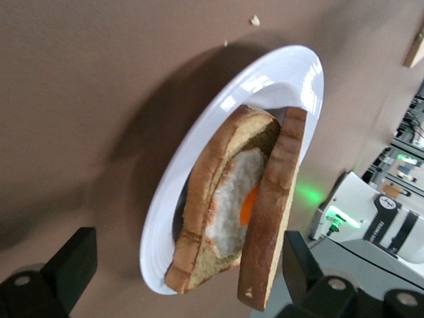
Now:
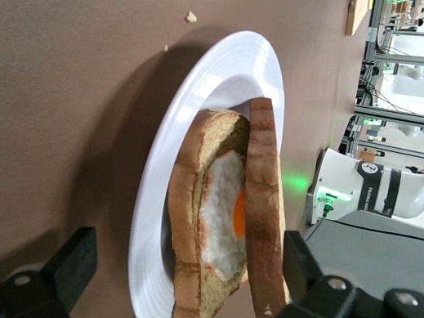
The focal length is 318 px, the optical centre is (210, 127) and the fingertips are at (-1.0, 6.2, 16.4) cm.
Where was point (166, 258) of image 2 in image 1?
[176, 223]
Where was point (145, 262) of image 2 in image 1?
[159, 216]
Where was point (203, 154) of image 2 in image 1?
[231, 144]
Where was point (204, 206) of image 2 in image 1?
[220, 189]
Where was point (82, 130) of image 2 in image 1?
[138, 97]
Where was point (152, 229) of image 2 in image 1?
[172, 194]
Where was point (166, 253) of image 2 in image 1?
[176, 218]
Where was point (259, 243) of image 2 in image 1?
[258, 233]
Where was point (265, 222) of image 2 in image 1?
[268, 218]
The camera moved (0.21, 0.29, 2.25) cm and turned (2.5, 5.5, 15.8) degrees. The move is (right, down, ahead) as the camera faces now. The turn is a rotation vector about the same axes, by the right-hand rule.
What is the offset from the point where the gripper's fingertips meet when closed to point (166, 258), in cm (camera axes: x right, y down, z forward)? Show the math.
Same point in image 1: (176, 223)
Lens distortion: small
With the camera's turn undone = (176, 223) rotated by (-2.5, -5.5, -15.8) degrees = (175, 249)
Parallax in x = 175 - 166 = 9 px, too small to triangulate
Depth by eye ≈ 19.4 cm
Right of the camera = (x - centre x) · depth / focal length = (166 - 210) · 19.4 / 318 = -2.7 cm
Down from the camera = (y - centre y) · depth / focal length = (258 - 127) · 19.4 / 318 = 8.0 cm
Offset = (right, down, depth) - fingertips = (-2.7, 8.0, 19.4) - (-1.0, 6.2, 16.4) = (-1.7, 1.8, 3.0) cm
Between the fingers? no
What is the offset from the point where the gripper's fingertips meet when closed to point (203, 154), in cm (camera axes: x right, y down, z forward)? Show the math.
Same point in image 1: (231, 144)
Lens distortion: small
With the camera's turn undone = (231, 144) rotated by (-2.5, -5.5, -15.8) degrees = (207, 156)
Parallax in x = 207 - 203 = 4 px, too small to triangulate
Depth by eye ≈ 18.9 cm
Right of the camera = (x - centre x) · depth / focal length = (203 - 210) · 18.9 / 318 = -0.4 cm
Down from the camera = (y - centre y) · depth / focal length = (154 - 127) · 18.9 / 318 = 1.6 cm
Offset = (right, down, depth) - fingertips = (-0.4, 1.6, 18.9) - (-1.0, 6.2, 16.4) = (0.6, -4.6, 2.5) cm
Between the fingers? no
